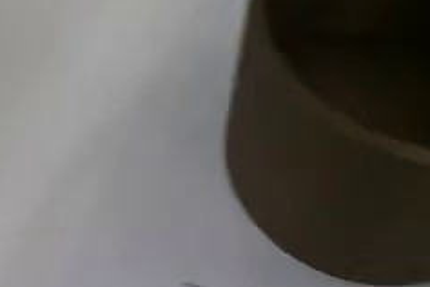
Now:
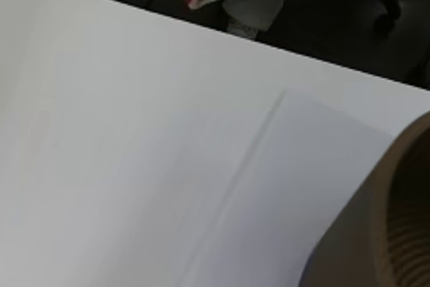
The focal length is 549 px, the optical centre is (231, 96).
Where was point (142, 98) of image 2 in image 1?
[86, 18]
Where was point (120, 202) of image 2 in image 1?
[70, 103]
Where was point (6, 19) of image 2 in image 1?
out of view
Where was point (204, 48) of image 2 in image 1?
out of view
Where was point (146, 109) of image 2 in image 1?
[90, 26]
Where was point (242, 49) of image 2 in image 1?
out of view
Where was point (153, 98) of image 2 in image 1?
[96, 17]
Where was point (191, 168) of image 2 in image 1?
[136, 69]
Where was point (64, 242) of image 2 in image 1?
[19, 139]
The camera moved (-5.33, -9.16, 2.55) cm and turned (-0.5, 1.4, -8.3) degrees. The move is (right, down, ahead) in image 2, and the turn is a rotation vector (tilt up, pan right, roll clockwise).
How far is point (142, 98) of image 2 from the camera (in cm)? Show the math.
Match in image 1: (86, 18)
Lens distortion: small
With the camera's turn undone = (86, 18) rotated by (0.5, -1.4, 8.3) degrees = (85, -9)
Parallax in y = -9 - 98 = -107 px
Pixels from centre = -9 - 96 = -105 px
Depth = (focal length * move down - pixels from centre * move ahead) / parallax = (549 * (-9.16) - (-105) * 2.55) / (-107) = (-5028.84 - (-267.75)) / (-107) = -4761.09 / (-107) = 44.5 cm
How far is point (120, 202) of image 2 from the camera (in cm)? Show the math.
Match in image 1: (70, 103)
Lens distortion: small
With the camera's turn undone = (70, 103) rotated by (0.5, -1.4, 8.3) degrees = (56, 74)
Parallax in y = 74 - 202 = -128 px
Pixels from centre = 74 - 96 = -22 px
Depth = (focal length * move down - pixels from centre * move ahead) / parallax = (549 * (-9.16) - (-22) * 2.55) / (-128) = (-5028.84 - (-56.1)) / (-128) = -4972.74 / (-128) = 38.8 cm
